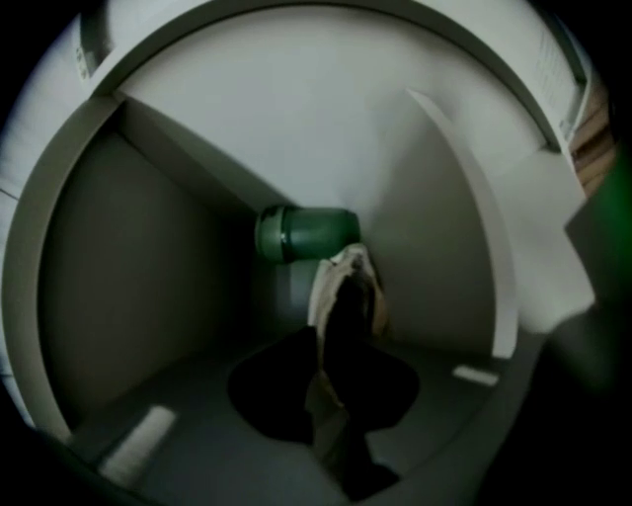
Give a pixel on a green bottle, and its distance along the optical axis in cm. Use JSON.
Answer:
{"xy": [305, 232], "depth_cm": 19.1}

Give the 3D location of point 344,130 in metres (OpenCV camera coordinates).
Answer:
(0.023, -0.105, 0.106)

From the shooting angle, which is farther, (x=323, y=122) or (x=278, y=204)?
(x=278, y=204)

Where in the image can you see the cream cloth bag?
(324, 286)

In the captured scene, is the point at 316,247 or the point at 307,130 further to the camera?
the point at 316,247

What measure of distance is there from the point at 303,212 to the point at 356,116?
13.1 cm

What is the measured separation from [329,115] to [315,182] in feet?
0.28

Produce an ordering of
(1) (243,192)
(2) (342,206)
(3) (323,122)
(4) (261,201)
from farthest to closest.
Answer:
1. (2) (342,206)
2. (4) (261,201)
3. (1) (243,192)
4. (3) (323,122)

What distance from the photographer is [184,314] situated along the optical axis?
12.0 centimetres

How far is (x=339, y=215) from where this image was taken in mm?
195

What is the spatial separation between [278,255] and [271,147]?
123 millimetres

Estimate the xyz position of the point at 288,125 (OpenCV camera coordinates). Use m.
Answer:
(-0.023, -0.104, 0.098)

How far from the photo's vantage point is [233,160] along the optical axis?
0.12 m

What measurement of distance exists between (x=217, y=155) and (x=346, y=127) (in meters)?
0.12

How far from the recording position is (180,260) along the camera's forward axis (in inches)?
5.08

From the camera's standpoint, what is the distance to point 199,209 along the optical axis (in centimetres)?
16.6

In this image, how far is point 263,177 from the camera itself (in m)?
0.16

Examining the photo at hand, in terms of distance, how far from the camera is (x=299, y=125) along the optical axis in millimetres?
99

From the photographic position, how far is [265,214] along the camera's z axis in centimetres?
18.9
